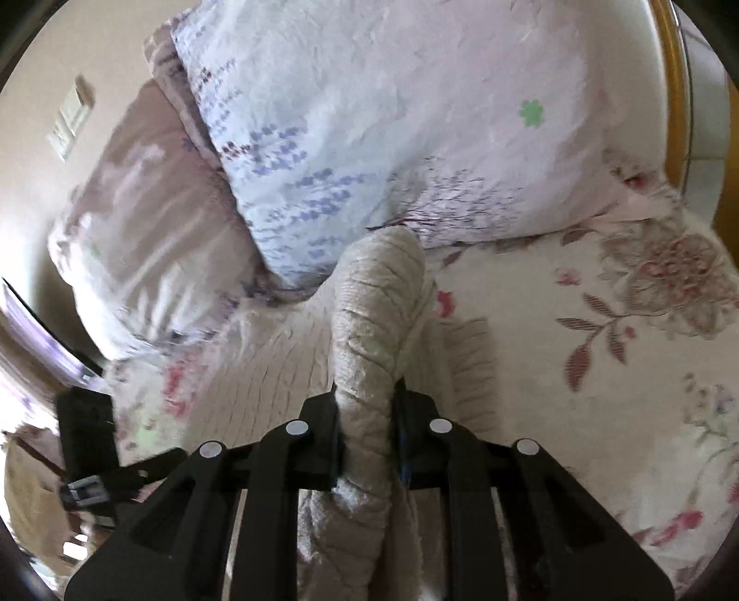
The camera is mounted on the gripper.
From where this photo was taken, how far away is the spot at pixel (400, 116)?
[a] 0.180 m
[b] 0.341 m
a
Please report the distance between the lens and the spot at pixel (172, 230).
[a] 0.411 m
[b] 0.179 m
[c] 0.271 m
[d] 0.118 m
c
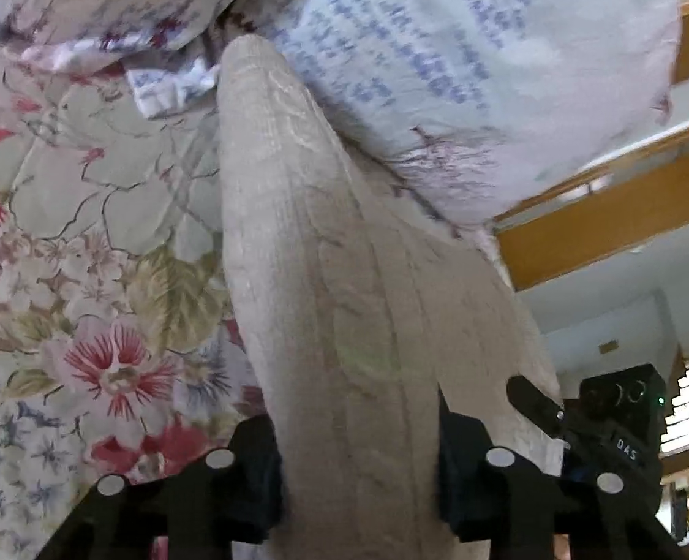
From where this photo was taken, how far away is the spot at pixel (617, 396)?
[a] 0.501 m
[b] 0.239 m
b
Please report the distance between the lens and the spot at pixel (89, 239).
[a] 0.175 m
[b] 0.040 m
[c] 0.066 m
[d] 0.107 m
d
